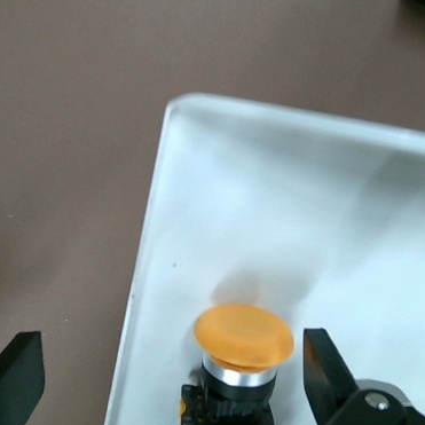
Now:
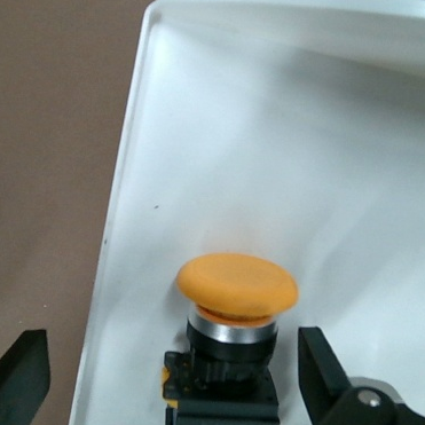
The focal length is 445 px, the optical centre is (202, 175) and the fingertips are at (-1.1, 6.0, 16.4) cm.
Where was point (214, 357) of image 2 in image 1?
[223, 396]
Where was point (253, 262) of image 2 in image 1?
[257, 316]
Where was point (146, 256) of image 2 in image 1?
[166, 305]
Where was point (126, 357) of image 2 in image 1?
[149, 389]
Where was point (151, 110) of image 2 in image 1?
[171, 187]
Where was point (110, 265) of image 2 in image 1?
[136, 313]
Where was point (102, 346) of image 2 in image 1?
[128, 379]
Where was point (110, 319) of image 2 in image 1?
[136, 356]
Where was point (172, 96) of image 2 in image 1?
[189, 174]
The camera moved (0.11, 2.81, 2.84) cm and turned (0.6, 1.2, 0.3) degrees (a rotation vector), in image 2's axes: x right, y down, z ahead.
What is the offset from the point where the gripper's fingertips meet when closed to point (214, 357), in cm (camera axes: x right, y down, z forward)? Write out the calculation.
In image 1: (223, 396)
Lens distortion: small
Without the rotation = (223, 396) rotated by (-0.6, -1.2, -0.3) degrees = (215, 402)
Parallax in y = 402 − 357 = 45 px
Pixels from centre = 402 − 175 = 227 px
Depth = (focal length × move down − pixels from centre × move ahead) ÷ parallax = (445 × 2.81 − 227 × 2.84) ÷ 45 = (1250.45 − 644.68) ÷ 45 = 605.77 ÷ 45 = 13.5 cm
Right of the camera = (x − centre x) × depth ÷ focal length = (214 − 202) × 13.5 ÷ 445 = 0.4 cm
Down from the camera = (y − centre y) × depth ÷ focal length = (357 − 175) × 13.5 ÷ 445 = 5.5 cm
Offset = (right, down, depth) − fingertips = (0.4, 5.5, 13.5) − (-1.1, 6.0, 16.4) = (1.5, -0.5, -2.9) cm
If I closed now, would that point be between the fingertips? maybe
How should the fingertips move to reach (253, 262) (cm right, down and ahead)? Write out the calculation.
In image 1: (257, 316)
Lens distortion: small
Without the rotation = (257, 316) rotated by (-0.6, -1.2, -0.3) degrees = (248, 321)
Parallax in y = 321 − 262 = 59 px
Pixels from centre = 321 − 175 = 146 px
Depth = (focal length × move down − pixels from centre × move ahead) ÷ parallax = (445 × 2.81 − 146 × 2.84) ÷ 59 = (1250.45 − 414.64) ÷ 59 = 835.81 ÷ 59 = 14.2 cm
Right of the camera = (x − centre x) × depth ÷ focal length = (253 − 202) × 14.2 ÷ 445 = 1.6 cm
Down from the camera = (y − centre y) × depth ÷ focal length = (262 − 175) × 14.2 ÷ 445 = 2.8 cm
Offset = (right, down, depth) − fingertips = (1.6, 2.8, 14.2) − (-1.1, 6.0, 16.4) = (2.7, -3.2, -2.2) cm
If I closed now, would that point be between the fingertips? no
